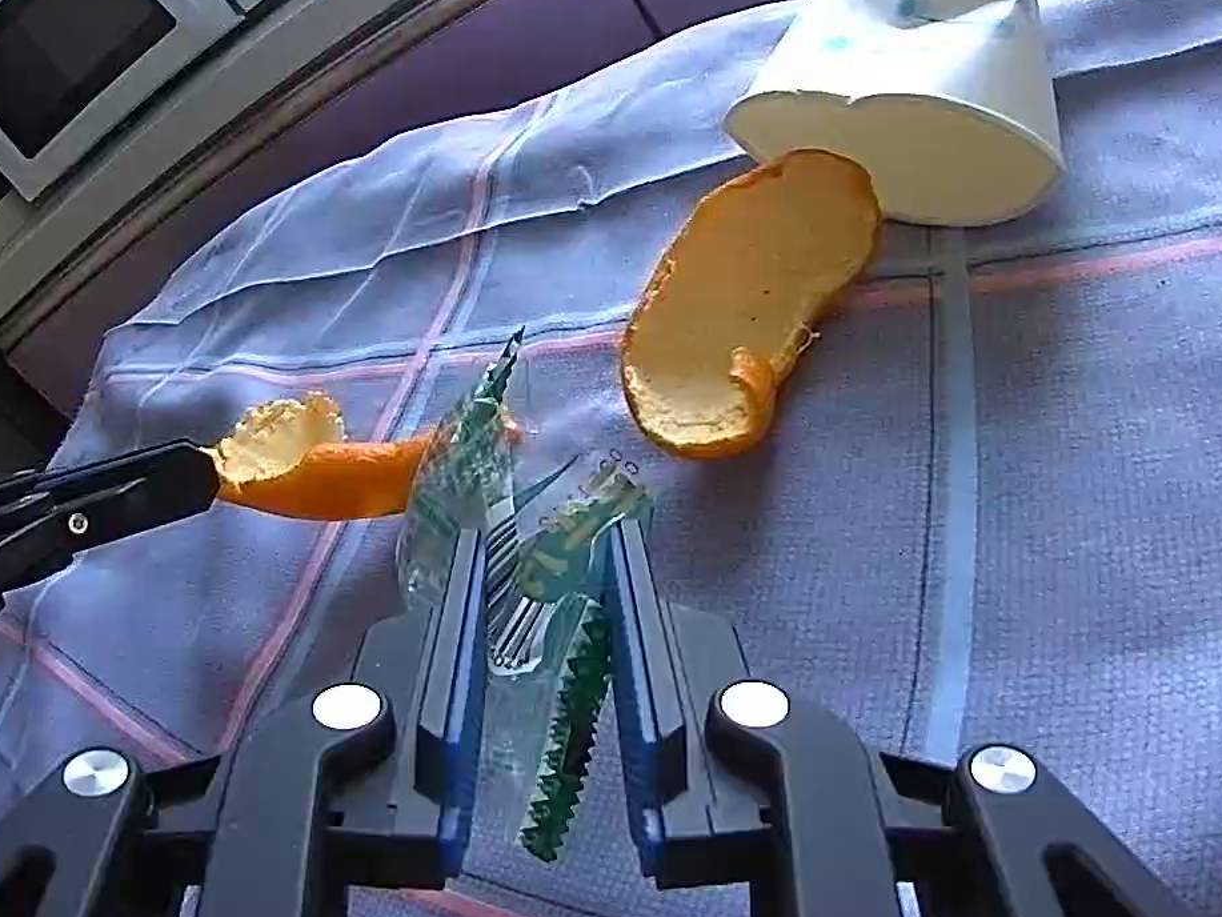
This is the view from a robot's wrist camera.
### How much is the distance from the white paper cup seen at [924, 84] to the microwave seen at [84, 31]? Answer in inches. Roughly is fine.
roughly 34 inches

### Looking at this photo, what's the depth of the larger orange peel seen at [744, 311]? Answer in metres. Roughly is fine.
roughly 0.18 metres

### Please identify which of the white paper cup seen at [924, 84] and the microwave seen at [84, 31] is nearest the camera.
the white paper cup

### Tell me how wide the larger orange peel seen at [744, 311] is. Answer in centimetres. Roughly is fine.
roughly 4 centimetres

